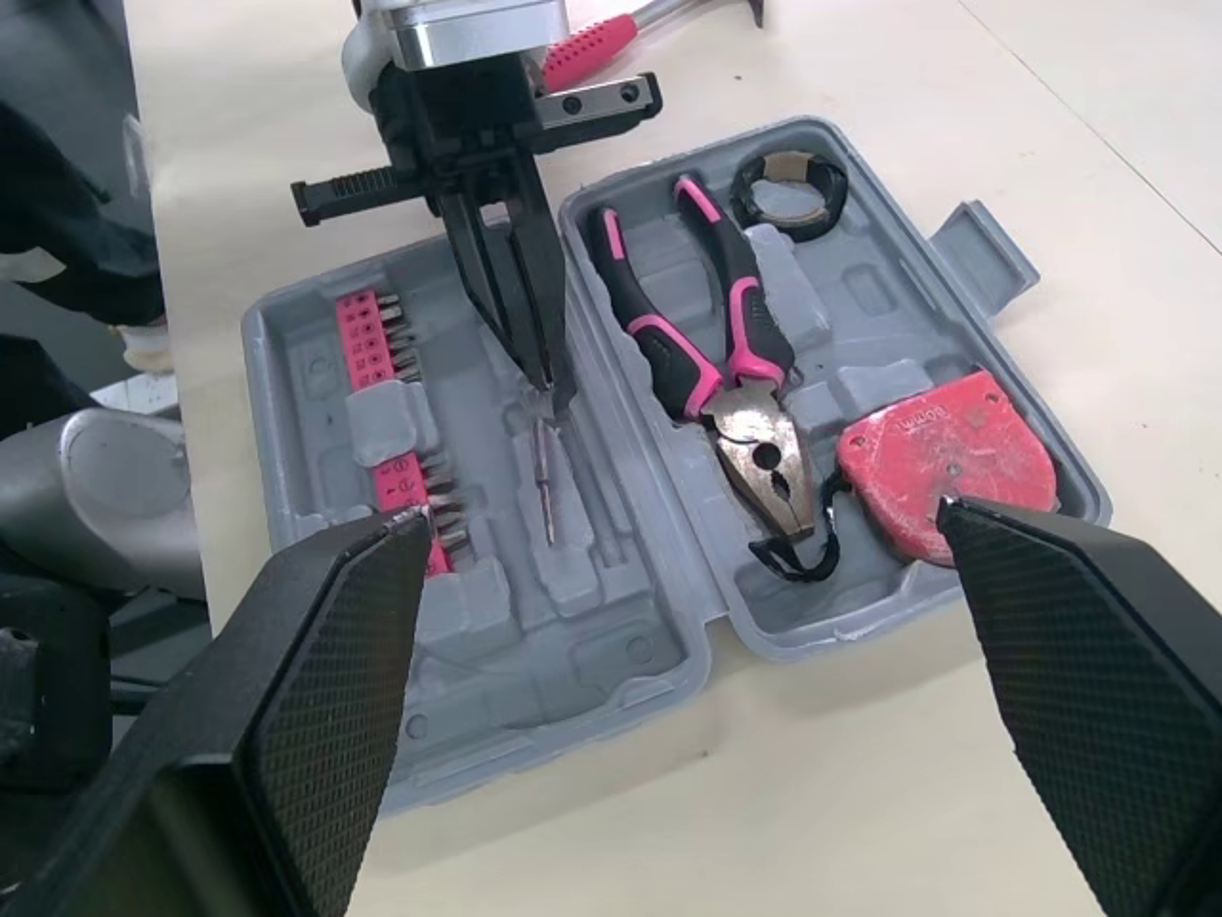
Prompt: 74 mm: is the black tape roll seen at <791, 167> wider than that? (Y/N)
Response: N

Prompt: Which one's further back, the perforated pink screwdriver seen at <587, 48> or the black tape roll seen at <791, 167>?
Response: the perforated pink screwdriver

Prompt: Between the perforated pink screwdriver seen at <587, 48> and the black tape roll seen at <791, 167>, what's the distance? A rough figure will do.
Response: 121 mm

